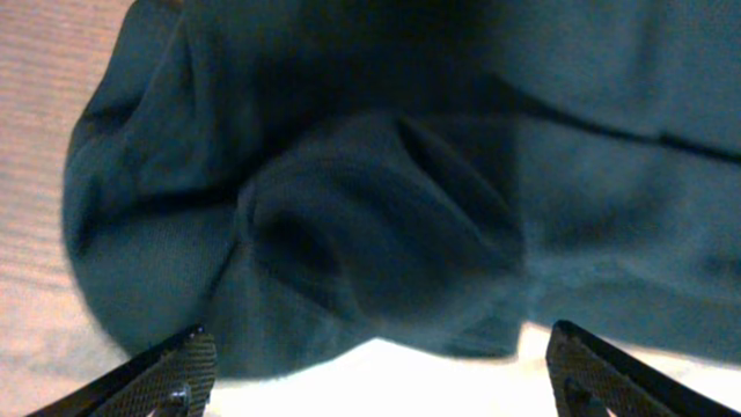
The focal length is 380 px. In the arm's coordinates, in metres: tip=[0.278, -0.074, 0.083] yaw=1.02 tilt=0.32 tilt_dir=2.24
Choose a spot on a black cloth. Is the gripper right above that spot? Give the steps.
Black cloth: at (415, 173)
Where the gripper would land: (351, 251)
Gap right in the image ≈ 0.029 m
Gap up in the image ≈ 0.038 m
Image right, in the arm's axes = (cos(yaw), sin(yaw)) = (cos(1.02), sin(1.02)) = (0.523, 0.852)
Image up, in the arm's axes = (-sin(yaw), cos(yaw)) = (-0.852, 0.523)
Move = gap right × image right + gap up × image up = 0.029 × (0.523, 0.852) + 0.038 × (-0.852, 0.523) = (-0.017, 0.045) m
Target = tip + move = (0.278, -0.074) + (-0.017, 0.045) = (0.261, -0.029) m
Distance to move = √((-0.017)² + 0.045²) = 0.048 m
Lined up (within 0.02 m)? 0.048 ≥ 0.02, so no
